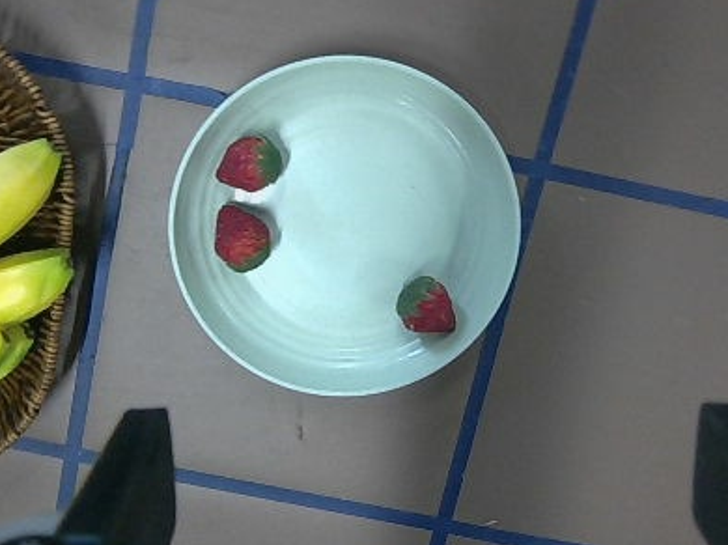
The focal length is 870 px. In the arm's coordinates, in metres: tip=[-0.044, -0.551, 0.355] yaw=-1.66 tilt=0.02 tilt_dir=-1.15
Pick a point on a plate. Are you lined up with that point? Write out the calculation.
Plate: at (394, 189)
Spot straight below the gripper: (392, 162)
Offset right in the picture ≈ 0.000 m
Offset up in the picture ≈ -0.016 m
Picture right, in the arm's axes = (cos(yaw), sin(yaw)) = (cos(-1.66), sin(-1.66)) = (-0.089, -0.996)
Picture up, in the arm's axes = (-sin(yaw), cos(yaw)) = (0.996, -0.089)
Move = offset right · picture right + offset up · picture up = 0.000 · (-0.089, -0.996) + (-0.016) · (0.996, -0.089) = (-0.016, 0.001) m
New position = tip + move = (-0.044, -0.551) + (-0.016, 0.001) = (-0.060, -0.550) m
Length of the move = √((-0.016)² + 0.001²) = 0.016 m
Lined up (within 0.02 m)? 0.016 < 0.02, so yes
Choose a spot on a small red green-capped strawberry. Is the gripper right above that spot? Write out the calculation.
Small red green-capped strawberry: at (422, 305)
Spot straight below the gripper: (392, 162)
Offset right in the picture ≈ 0.015 m
Offset up in the picture ≈ -0.078 m
Picture right, in the arm's axes = (cos(yaw), sin(yaw)) = (cos(-1.66), sin(-1.66)) = (-0.089, -0.996)
Picture up, in the arm's axes = (-sin(yaw), cos(yaw)) = (0.996, -0.089)
Move = offset right · picture right + offset up · picture up = 0.015 · (-0.089, -0.996) + (-0.078) · (0.996, -0.089) = (-0.079, -0.008) m
New position = tip + move = (-0.044, -0.551) + (-0.079, -0.008) = (-0.123, -0.559) m
Length of the move = √((-0.079)² + (-0.008)²) = 0.079 m
Lined up (within 0.02 m)? 0.079 ≥ 0.02, so no
